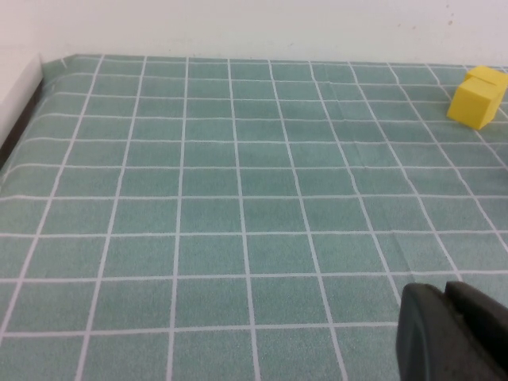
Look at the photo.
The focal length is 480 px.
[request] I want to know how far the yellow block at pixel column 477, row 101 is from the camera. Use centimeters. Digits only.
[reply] 48.3
